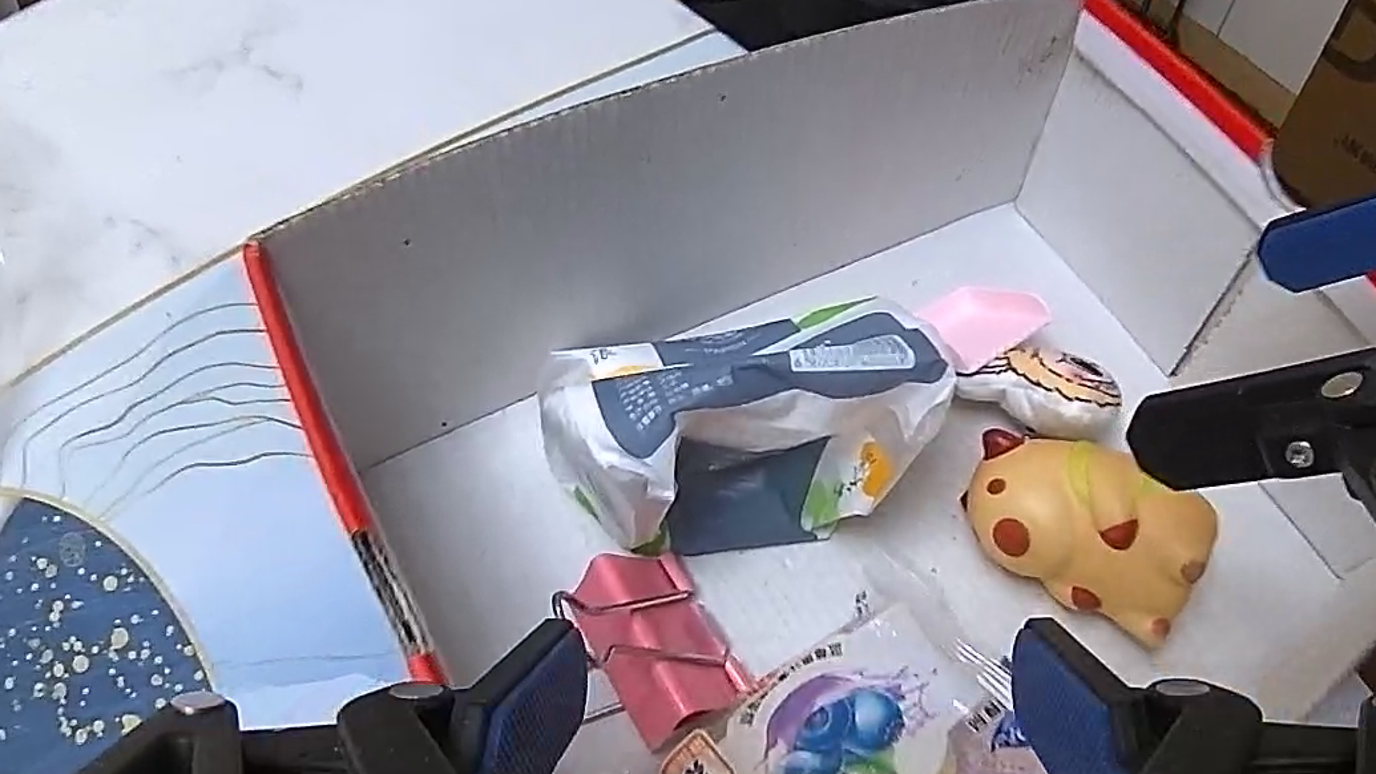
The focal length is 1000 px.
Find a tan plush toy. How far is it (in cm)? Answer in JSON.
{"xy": [1065, 514], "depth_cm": 27.4}
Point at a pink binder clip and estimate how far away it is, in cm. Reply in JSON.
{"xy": [637, 616], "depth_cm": 25.8}
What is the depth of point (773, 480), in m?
0.290
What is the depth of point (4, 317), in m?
0.308
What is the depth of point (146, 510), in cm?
27.8
